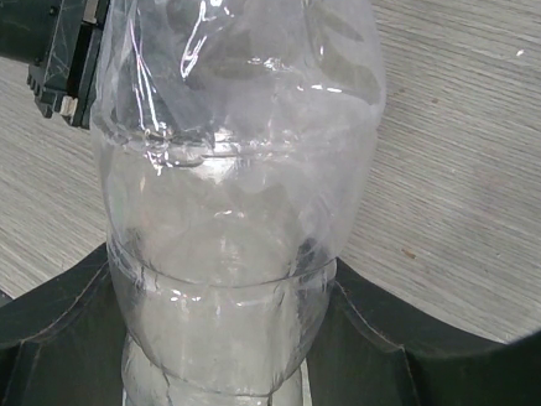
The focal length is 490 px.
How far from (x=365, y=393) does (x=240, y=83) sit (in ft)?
0.239

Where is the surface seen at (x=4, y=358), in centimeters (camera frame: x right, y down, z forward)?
(-3.4, 2.0, 5.9)

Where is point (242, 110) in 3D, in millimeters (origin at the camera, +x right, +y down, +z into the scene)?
(-7, -22, 114)

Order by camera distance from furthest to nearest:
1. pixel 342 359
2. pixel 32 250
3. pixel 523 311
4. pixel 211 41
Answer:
1. pixel 32 250
2. pixel 523 311
3. pixel 211 41
4. pixel 342 359

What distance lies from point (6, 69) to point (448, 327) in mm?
398

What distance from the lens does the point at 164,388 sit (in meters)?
0.121

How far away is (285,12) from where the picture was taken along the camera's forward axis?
0.396 feet

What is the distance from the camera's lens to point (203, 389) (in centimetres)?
11.9

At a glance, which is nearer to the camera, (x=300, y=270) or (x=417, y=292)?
(x=300, y=270)

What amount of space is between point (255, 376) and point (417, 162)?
7.79 inches

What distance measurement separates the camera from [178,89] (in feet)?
0.378

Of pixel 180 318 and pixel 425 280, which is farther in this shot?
pixel 425 280

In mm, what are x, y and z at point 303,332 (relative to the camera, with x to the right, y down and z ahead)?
(8, 32, 123)

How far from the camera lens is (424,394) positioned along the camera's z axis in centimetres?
5.7

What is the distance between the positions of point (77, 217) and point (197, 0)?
0.864 ft

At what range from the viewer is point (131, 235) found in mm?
118

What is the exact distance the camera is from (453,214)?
27.7 cm

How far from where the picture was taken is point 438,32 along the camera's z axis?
0.286 meters

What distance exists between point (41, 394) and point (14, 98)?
36.0 centimetres

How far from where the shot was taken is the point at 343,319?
9.4 centimetres

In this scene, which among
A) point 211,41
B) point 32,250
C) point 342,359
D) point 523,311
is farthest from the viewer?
point 32,250

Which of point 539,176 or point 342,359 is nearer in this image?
point 342,359
